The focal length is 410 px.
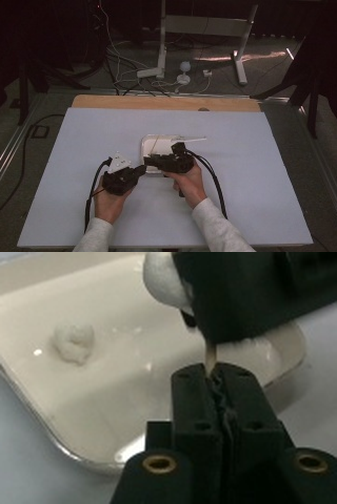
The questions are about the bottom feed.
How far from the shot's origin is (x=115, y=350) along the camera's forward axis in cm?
22.5

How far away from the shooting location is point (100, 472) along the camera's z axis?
167 mm

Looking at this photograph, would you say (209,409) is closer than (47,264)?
Yes

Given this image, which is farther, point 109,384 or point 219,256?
point 109,384

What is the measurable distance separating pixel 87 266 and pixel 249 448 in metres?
0.22

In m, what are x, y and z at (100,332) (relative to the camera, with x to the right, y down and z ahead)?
(-0.038, -0.026, 0.233)

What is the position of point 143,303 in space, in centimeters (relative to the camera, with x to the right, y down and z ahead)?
(-1.5, -4.6, 25.5)

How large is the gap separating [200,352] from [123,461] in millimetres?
84

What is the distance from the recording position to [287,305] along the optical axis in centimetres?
7.8

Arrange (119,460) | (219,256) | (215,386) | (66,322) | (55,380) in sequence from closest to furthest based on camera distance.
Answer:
(219,256), (215,386), (119,460), (55,380), (66,322)

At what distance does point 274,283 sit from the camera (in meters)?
0.08

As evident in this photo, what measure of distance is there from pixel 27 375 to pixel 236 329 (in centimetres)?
15.1

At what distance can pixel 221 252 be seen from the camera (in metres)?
0.07

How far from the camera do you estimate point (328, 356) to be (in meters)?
0.25

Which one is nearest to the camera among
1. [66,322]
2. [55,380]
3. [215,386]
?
[215,386]

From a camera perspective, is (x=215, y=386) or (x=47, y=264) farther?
(x=47, y=264)

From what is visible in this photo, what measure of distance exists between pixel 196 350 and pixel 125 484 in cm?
17.2

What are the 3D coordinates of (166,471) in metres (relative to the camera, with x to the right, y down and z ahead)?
(0.000, 0.016, 0.071)

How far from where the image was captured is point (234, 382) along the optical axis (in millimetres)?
97

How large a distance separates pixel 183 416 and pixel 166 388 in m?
0.13

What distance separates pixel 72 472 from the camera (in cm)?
17.5

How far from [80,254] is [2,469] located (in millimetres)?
149

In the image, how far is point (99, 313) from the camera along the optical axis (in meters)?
0.24
